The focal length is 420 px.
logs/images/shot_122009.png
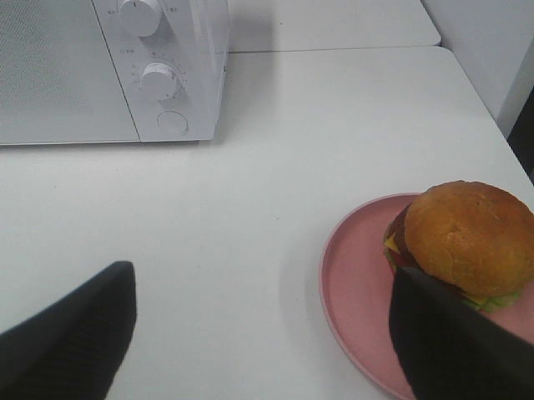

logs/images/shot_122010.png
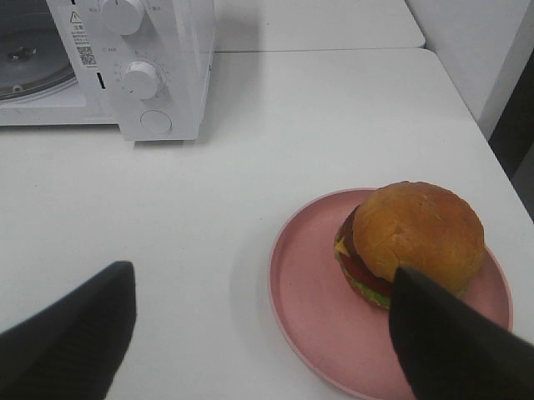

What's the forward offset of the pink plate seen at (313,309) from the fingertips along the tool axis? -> 196 mm.
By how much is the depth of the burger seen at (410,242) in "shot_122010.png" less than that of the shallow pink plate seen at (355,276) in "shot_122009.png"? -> 72 mm.
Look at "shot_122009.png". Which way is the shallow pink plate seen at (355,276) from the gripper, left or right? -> Right.
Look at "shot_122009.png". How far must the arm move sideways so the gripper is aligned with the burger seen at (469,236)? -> Right: 151 mm.
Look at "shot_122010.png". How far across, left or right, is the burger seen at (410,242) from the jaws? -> Right: 112 mm.
